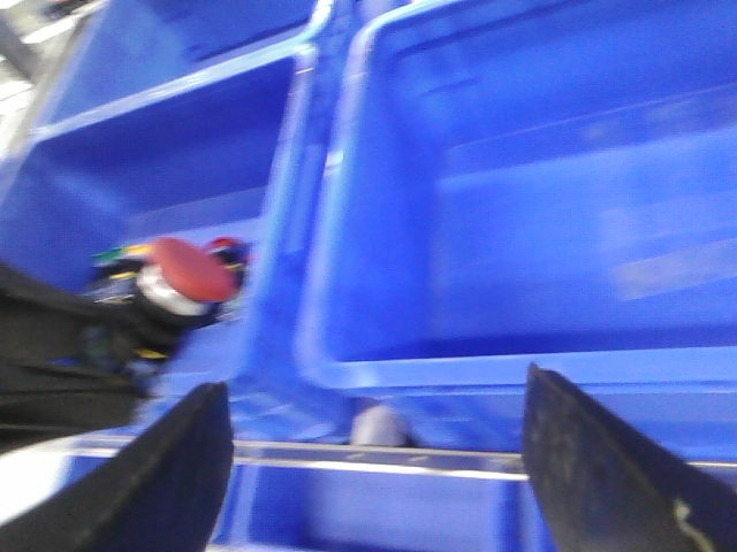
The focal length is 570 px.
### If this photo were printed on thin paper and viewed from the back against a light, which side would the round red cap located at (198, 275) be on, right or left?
right

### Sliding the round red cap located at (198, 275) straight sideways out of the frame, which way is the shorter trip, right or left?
left

